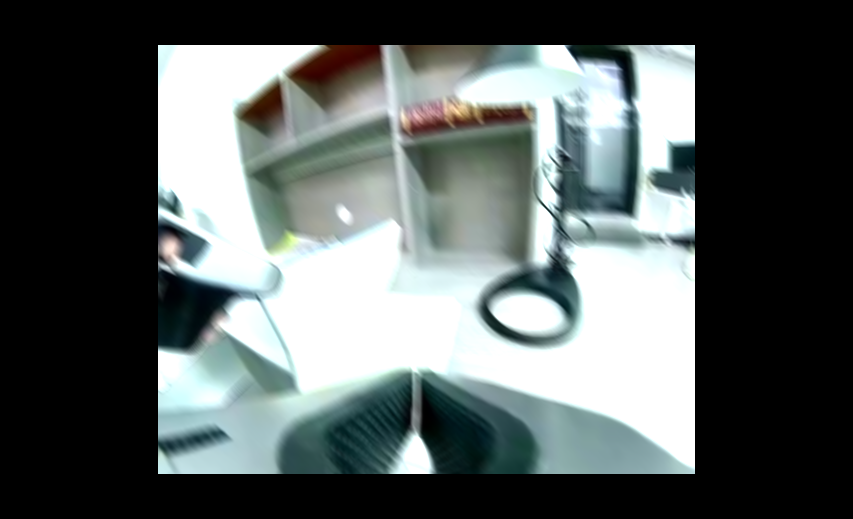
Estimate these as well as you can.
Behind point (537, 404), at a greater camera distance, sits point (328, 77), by 42 centimetres.
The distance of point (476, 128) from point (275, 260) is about 69 centimetres.
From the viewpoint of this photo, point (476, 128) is 33 centimetres away.
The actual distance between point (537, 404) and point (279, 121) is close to 95 centimetres.
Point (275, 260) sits 61 centimetres from the camera.
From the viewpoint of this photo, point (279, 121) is 59 centimetres away.
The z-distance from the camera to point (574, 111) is 227 centimetres.
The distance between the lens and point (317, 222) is 72 centimetres.
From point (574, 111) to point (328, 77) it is 332 centimetres.
